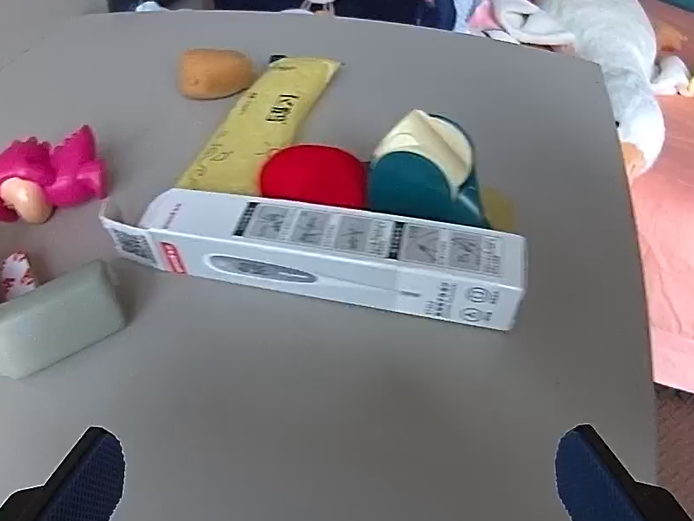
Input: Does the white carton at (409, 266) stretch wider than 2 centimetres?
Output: Yes
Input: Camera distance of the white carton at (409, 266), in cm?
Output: Approx. 18.1 centimetres
